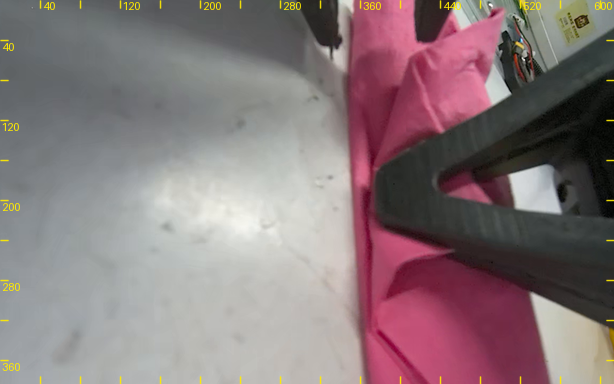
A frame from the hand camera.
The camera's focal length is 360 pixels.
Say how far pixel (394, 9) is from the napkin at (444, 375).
4.0 inches
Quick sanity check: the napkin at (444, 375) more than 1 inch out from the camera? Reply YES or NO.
YES
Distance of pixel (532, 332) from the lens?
3.4 inches
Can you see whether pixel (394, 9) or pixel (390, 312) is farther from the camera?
Pixel (394, 9)
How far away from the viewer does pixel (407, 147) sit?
3.7 inches
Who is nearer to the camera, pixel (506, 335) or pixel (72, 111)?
Pixel (72, 111)
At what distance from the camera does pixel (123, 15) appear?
2.7 inches
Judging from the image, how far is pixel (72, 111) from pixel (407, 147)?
2.7 inches
